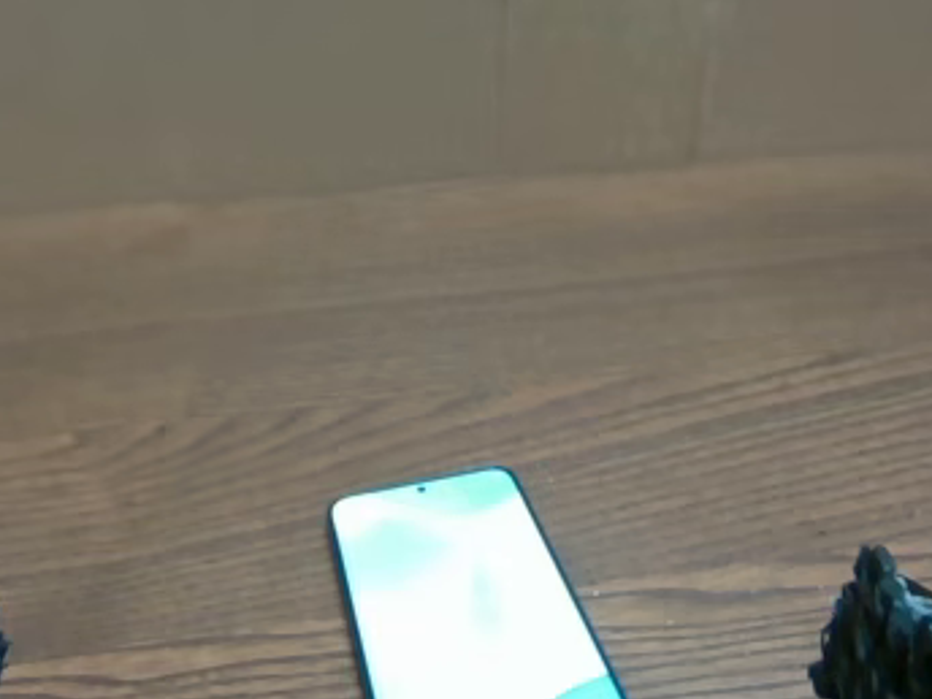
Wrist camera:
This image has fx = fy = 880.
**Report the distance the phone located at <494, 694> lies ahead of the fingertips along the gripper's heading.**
11.7 centimeters.

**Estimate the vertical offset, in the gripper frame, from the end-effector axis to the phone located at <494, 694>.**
Down 15.4 centimeters.

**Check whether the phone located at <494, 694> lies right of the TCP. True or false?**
True.

